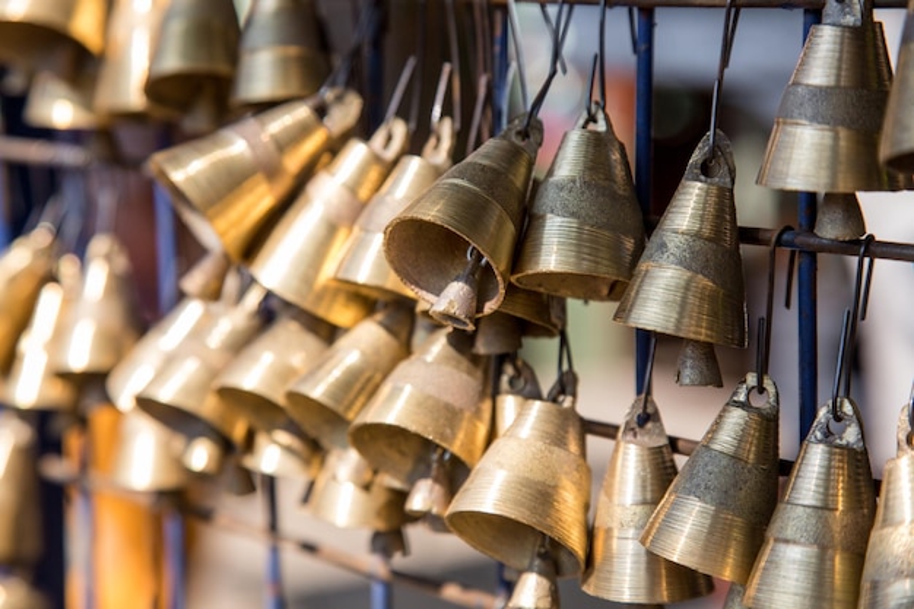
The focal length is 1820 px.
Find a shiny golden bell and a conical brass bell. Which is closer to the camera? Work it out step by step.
Shiny golden bell: pixel (250, 168), depth ≈ 86.2 cm
Conical brass bell: pixel (695, 263), depth ≈ 69.9 cm
Depths: 69.9 < 86.2
Answer: conical brass bell
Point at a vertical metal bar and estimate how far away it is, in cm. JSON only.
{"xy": [808, 295], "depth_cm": 72.8}
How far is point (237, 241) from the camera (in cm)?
86.9
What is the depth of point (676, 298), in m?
0.694
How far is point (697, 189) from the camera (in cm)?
70.5
